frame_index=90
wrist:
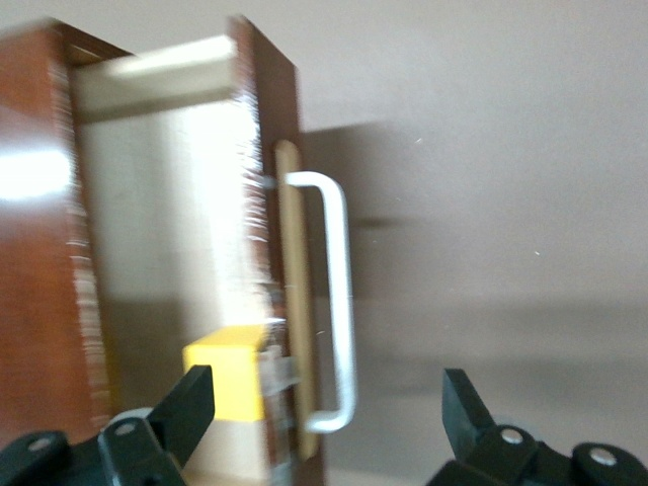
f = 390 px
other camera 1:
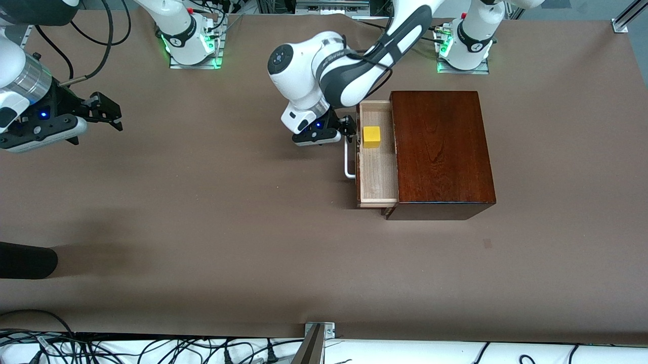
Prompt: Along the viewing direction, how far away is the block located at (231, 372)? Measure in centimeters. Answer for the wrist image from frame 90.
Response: about 25.2 cm

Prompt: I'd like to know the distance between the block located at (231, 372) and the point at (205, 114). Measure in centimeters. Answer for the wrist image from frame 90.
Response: about 18.1 cm

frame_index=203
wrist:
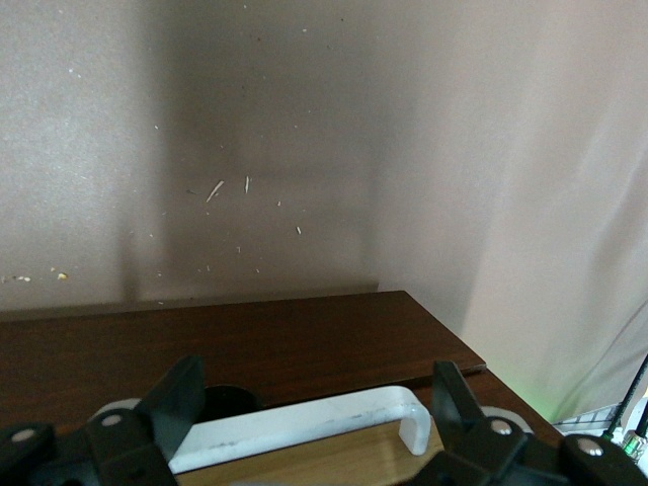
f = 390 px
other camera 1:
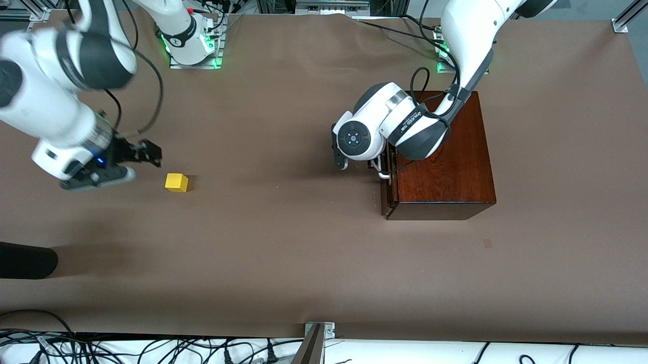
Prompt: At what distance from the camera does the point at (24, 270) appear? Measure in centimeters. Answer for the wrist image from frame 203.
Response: about 22.8 cm

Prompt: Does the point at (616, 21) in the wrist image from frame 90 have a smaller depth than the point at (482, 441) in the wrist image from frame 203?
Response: nope

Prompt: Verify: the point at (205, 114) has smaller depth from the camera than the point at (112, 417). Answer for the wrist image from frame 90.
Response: nope

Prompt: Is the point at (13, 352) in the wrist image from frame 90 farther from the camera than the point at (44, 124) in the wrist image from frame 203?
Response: yep

